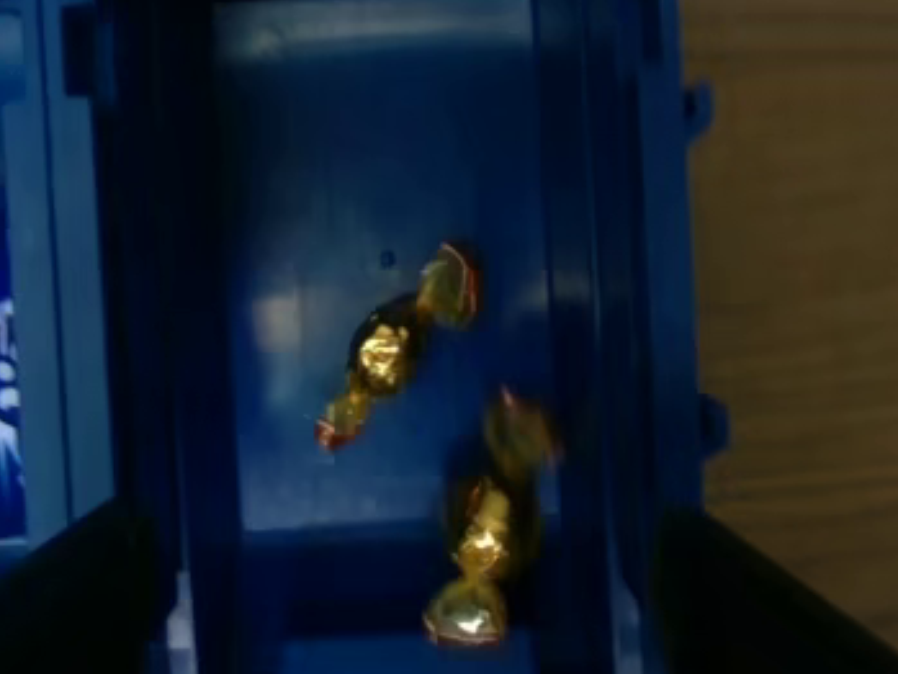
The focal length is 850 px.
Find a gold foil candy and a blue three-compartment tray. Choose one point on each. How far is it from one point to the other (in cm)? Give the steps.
Gold foil candy: pixel (464, 621), depth: about 18.4 cm
Blue three-compartment tray: pixel (276, 21), depth: about 20.9 cm
Gap in the image plane: about 14.5 cm
Depth gap = 20.9 - 18.4 = 2.5 cm
Total distance = sqrt(gap in the image plane^2 + depth gap^2) = sqrt(14.5^2 + 2.5^2) = 14.7 cm
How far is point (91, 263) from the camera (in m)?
0.13
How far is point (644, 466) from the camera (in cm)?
14.0
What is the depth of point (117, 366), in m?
0.14
